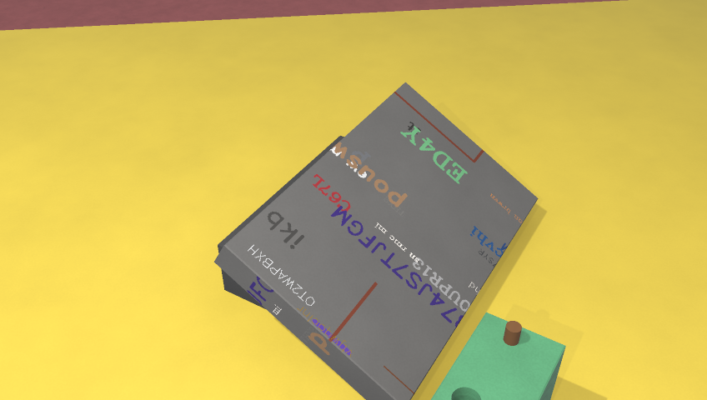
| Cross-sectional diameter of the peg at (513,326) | 0.2 in |
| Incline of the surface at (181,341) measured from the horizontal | 0 degrees |
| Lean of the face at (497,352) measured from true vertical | 90 degrees |
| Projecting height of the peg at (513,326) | 0.3 in |
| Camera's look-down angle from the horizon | 38 degrees |
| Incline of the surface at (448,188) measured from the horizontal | 30 degrees |
